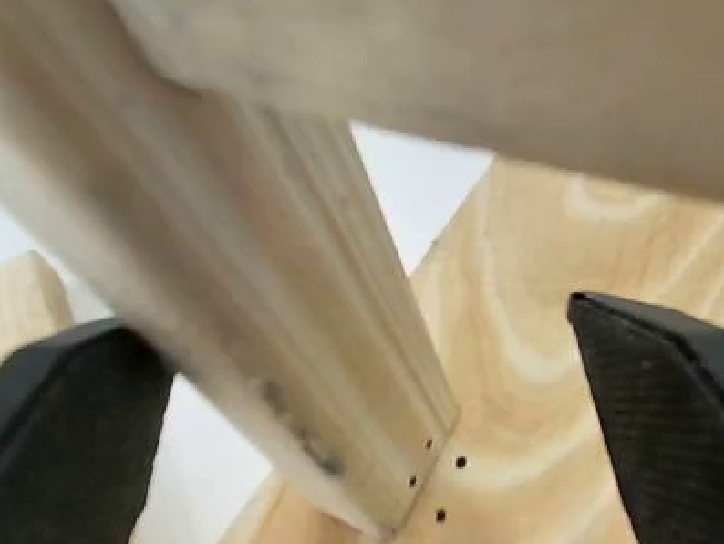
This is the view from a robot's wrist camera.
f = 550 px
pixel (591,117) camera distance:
5 cm
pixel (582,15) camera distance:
5 cm
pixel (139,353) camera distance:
8 cm
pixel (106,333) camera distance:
7 cm
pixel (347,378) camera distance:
11 cm
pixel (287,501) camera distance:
15 cm
